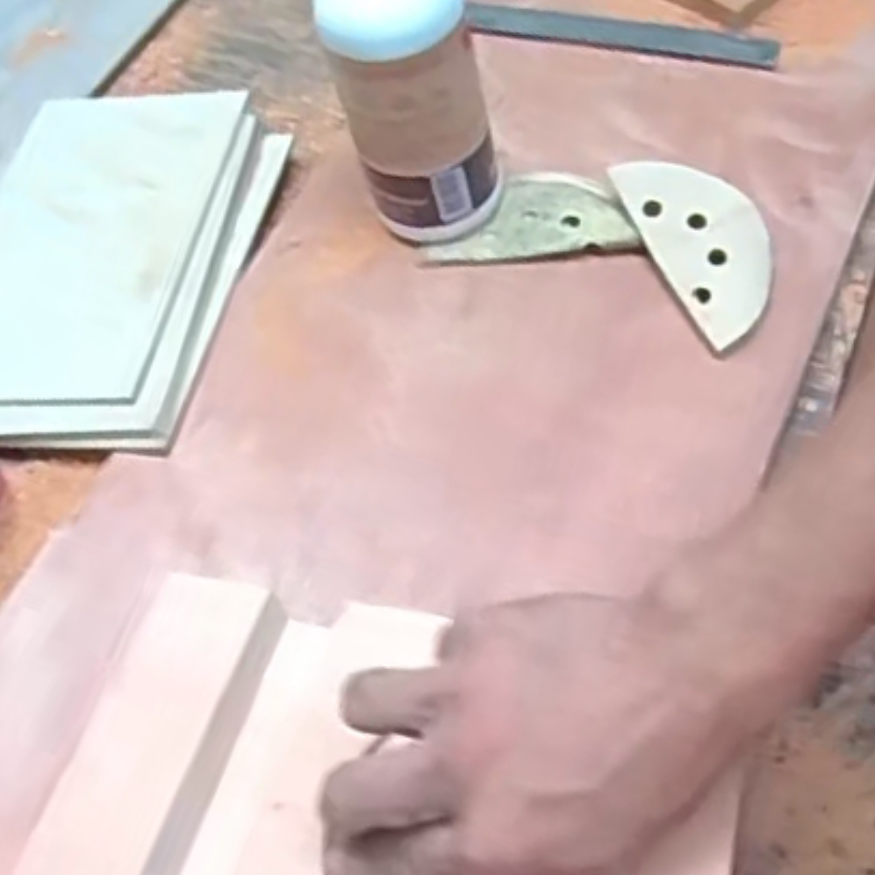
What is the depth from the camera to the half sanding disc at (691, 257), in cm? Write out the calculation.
Edges: (625, 162), (737, 344)
Real size across the view: about 11.2 cm
Size in pixels = sqrt((737 - 625)^2 + (344 - 162)^2) = 214 px
Focal length: about 1210 px
Distance = focal length * real size / size in pixels = 1210 * 11.2 / 214 = 63.3 cm
